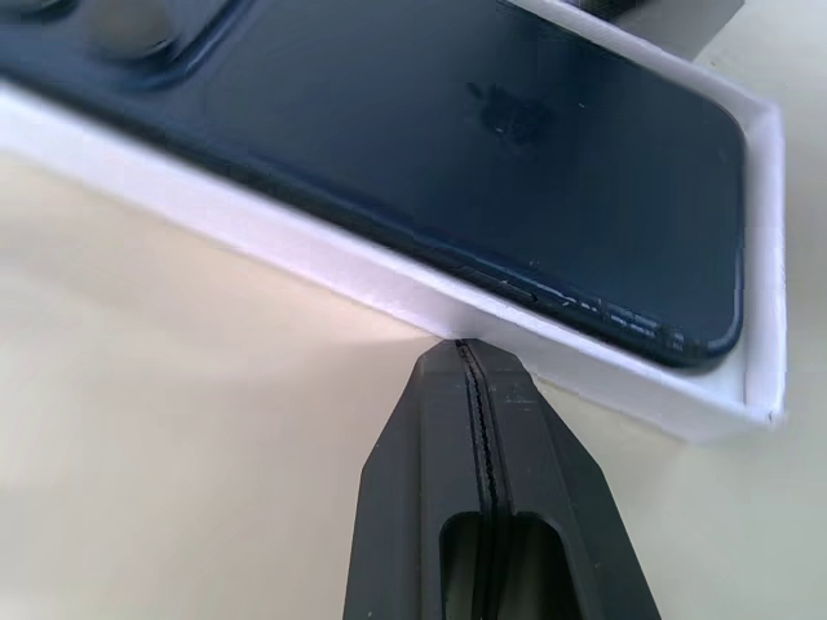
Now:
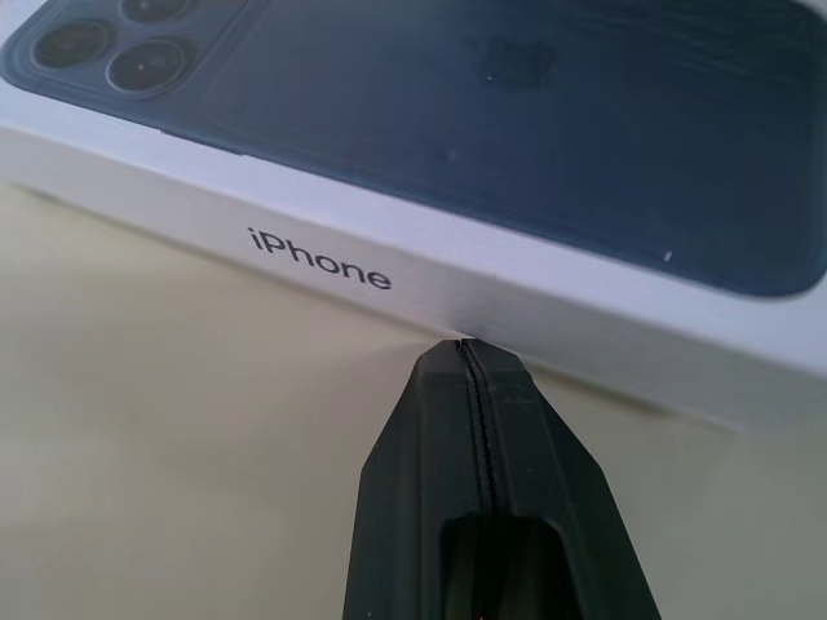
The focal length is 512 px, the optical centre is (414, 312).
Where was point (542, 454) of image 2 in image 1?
on the gripper
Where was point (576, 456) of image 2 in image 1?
on the gripper
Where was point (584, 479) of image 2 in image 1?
on the gripper
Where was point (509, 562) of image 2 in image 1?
on the gripper
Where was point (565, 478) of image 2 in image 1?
on the gripper
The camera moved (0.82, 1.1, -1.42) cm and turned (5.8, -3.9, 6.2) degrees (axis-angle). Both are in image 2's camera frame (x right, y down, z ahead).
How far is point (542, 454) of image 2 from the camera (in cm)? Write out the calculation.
In image 1: it moves with the camera, so can't triangulate
Estimated depth ≈ 6.4 cm
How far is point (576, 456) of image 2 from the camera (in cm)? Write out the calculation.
In image 1: it moves with the camera, so can't triangulate
Estimated depth ≈ 6.5 cm
